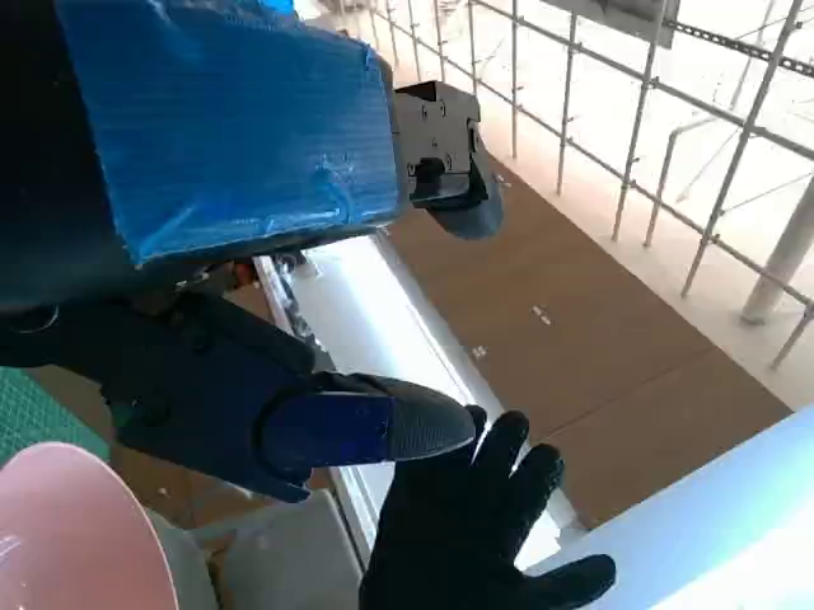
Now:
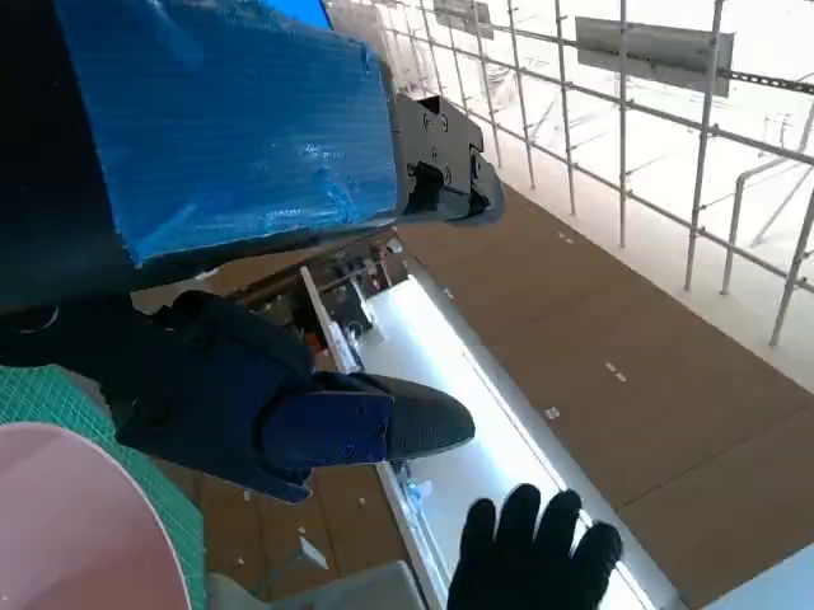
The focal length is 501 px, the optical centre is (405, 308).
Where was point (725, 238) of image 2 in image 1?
[653, 192]
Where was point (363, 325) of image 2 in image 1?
[296, 259]
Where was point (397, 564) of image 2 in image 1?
[321, 493]
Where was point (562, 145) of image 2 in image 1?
[509, 85]
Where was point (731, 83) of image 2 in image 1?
[676, 34]
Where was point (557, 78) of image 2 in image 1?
[509, 11]
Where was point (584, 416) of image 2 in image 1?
[509, 356]
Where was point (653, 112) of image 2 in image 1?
[599, 58]
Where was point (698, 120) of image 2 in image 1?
[641, 70]
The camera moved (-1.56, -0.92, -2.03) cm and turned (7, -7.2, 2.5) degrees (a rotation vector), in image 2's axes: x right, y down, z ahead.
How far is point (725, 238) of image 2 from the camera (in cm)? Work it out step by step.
In image 1: (653, 192)
Lens distortion: small
Corrected for the turn = (653, 192) rotated by (-7, 7.2, -2.5) degrees = (726, 236)
Parallax in y = 236 - 238 = -2 px, too small to triangulate
Depth by eye ≈ 268.2 cm
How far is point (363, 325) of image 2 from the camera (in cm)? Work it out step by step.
In image 1: (296, 259)
Lens distortion: small
Corrected for the turn = (296, 259) rotated by (-7, 7.2, -2.5) degrees = (360, 324)
Parallax in x = 360 - 363 = -3 px, too small to triangulate
Depth by eye ≈ 315.6 cm
